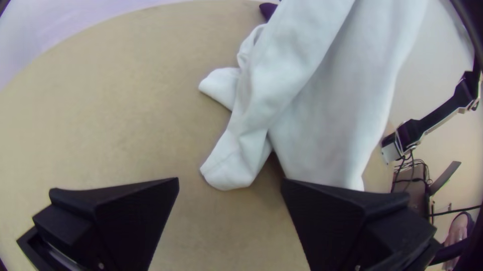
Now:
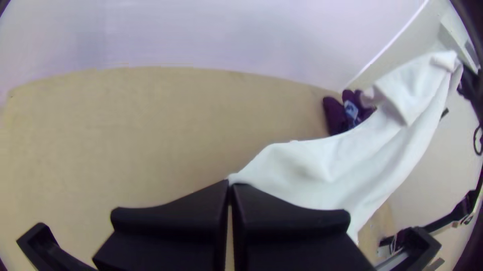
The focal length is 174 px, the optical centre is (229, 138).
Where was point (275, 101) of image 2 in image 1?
[196, 17]
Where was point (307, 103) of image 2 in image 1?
[237, 13]
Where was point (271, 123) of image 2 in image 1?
[192, 33]
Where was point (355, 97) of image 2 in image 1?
out of view
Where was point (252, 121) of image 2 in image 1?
[167, 37]
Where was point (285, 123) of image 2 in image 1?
[209, 30]
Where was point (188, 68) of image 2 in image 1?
[101, 24]
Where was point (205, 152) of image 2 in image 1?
[117, 75]
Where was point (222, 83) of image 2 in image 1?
[134, 21]
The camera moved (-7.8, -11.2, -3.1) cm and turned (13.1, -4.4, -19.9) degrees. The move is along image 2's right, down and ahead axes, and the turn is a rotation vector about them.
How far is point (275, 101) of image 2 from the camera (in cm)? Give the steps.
Same point in image 1: (196, 17)
Lens distortion: too large to triangulate
Depth by eye ≈ 41.4 cm
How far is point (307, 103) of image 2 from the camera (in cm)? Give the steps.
Same point in image 1: (237, 13)
Lens distortion: too large to triangulate
Depth by eye ≈ 48.1 cm
